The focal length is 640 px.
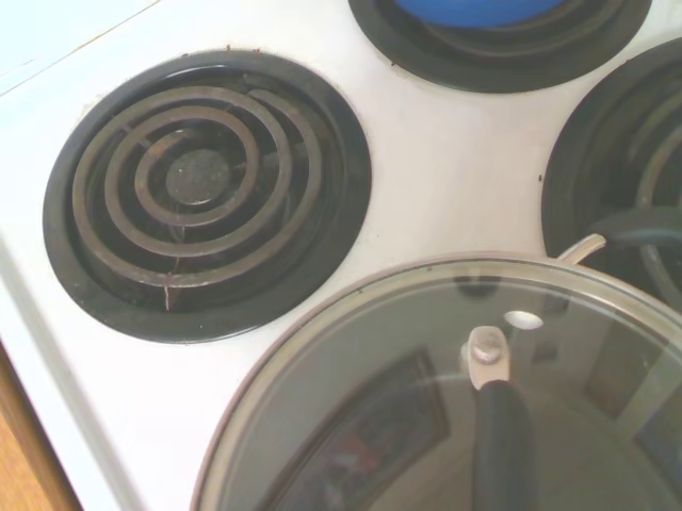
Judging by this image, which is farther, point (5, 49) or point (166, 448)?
point (5, 49)

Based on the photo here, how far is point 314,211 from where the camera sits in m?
0.332

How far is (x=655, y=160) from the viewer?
0.331 metres

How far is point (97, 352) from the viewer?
31.7 centimetres

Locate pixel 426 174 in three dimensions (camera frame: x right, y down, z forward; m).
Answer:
(0.042, -0.046, 0.345)

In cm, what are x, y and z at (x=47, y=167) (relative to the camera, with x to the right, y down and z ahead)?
(-17.1, -5.2, 36.5)

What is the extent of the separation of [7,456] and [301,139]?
210mm

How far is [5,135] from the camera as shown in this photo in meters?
0.377

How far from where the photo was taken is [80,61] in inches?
15.54

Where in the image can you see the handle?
(500, 437)

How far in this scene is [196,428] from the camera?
29.8cm

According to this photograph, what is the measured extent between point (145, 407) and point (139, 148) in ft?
0.465

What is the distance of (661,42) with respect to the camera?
36.9 cm

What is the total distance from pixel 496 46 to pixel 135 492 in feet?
0.988

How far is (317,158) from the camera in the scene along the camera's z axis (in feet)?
1.119

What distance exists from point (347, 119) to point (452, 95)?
6.2cm
